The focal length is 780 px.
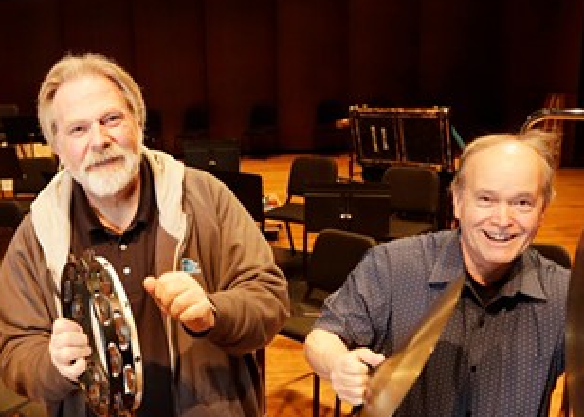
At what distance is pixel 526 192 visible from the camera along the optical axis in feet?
6.36

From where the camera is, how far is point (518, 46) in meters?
14.1

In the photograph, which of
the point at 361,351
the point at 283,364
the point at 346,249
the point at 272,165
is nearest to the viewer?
the point at 361,351

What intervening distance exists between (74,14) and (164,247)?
13.8 m

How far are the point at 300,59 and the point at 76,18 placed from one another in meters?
4.25

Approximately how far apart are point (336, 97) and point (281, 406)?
1062 centimetres

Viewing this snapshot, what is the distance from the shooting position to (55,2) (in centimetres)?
1468

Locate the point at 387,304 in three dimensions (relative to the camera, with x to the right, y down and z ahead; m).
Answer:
(0.25, 0.26, 2.13)

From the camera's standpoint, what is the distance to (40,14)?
14671mm

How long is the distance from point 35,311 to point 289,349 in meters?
3.97

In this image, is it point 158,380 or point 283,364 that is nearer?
point 158,380

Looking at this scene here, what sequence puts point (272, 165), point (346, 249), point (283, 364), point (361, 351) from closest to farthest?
point (361, 351) < point (346, 249) < point (283, 364) < point (272, 165)

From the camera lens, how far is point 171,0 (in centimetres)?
1483

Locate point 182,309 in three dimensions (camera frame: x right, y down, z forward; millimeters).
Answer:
(-243, 226, 1719)

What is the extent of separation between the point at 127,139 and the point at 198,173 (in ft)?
0.88

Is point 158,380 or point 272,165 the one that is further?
point 272,165

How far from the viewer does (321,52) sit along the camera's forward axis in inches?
584

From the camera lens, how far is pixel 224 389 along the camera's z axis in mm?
2023

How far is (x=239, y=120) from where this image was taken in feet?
49.9

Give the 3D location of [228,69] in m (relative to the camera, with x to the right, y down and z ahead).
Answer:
(-1.23, -2.59, 15.04)

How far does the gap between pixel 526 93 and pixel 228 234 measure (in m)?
12.7

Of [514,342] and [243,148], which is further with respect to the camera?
[243,148]

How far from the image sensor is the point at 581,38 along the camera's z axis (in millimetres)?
12783
